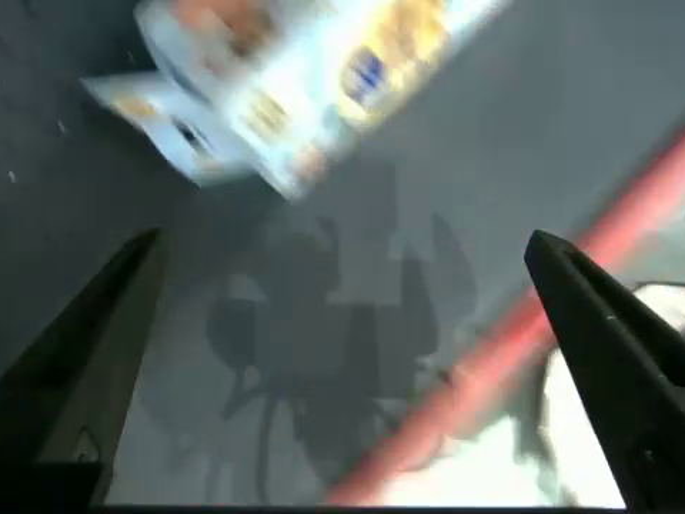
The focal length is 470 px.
Estimate the camera's range to the point at (373, 60). Round it. Depth: 25 centimetres.
How far off is the point at (280, 471) from whoever took this picture? Round it. The point at (280, 471) sits about 28 centimetres away.
Could you tell me how far apart the point at (12, 47) and the point at (324, 401) really are? Round it. It comes to 30 centimetres.
Range to the point at (12, 47)? Round it. Approximately 29 centimetres.
Estimate the distance that separates the point at (280, 471) and the point at (373, 60). Round it. Around 24 centimetres, point to point.
